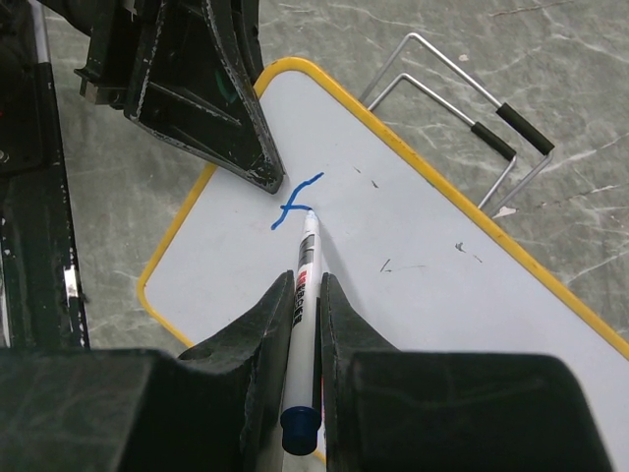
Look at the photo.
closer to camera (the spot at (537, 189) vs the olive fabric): no olive fabric visible
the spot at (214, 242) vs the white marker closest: white marker
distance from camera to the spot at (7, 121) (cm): 37.5
